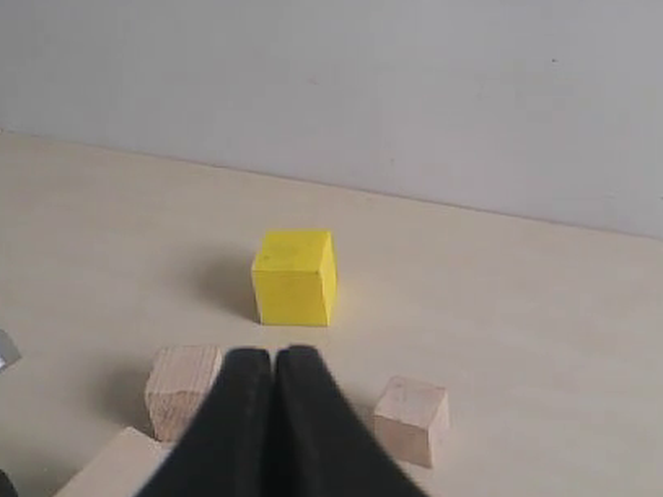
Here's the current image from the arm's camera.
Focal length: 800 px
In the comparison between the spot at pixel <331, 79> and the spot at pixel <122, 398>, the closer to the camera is the spot at pixel <122, 398>.
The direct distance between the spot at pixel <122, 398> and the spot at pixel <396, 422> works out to 9.0 inches.
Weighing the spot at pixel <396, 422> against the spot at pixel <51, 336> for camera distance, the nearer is the spot at pixel <396, 422>.
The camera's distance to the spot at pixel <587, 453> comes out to 22.3 inches.
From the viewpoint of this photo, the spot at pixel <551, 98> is 27.4 inches away.
